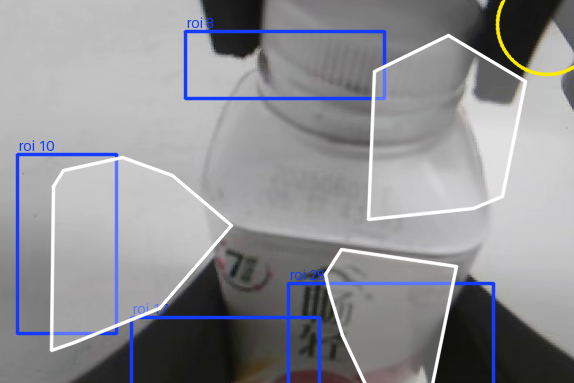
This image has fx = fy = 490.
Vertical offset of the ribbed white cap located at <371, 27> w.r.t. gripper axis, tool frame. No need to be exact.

Up: 7 centimeters.

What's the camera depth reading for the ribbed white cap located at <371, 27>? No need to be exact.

8 centimeters.

